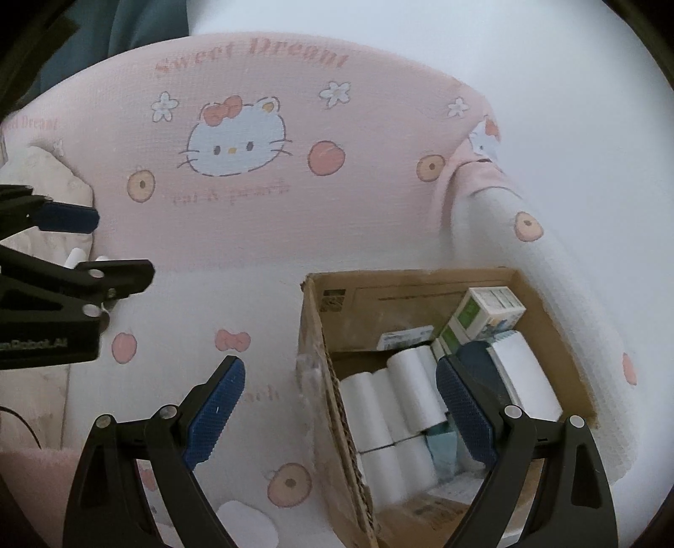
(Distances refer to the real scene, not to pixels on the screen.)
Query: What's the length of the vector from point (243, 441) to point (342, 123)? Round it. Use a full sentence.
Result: The distance from point (243, 441) to point (342, 123) is 20 inches.
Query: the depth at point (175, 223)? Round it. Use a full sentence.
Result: The picture puts point (175, 223) at a depth of 15 inches.
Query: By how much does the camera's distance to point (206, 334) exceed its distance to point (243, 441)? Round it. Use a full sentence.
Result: Relative to the camera, point (206, 334) is deeper than point (243, 441) by 3 inches.
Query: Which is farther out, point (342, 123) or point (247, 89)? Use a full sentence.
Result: Looking at point (342, 123) and point (247, 89), the one further back is point (342, 123).
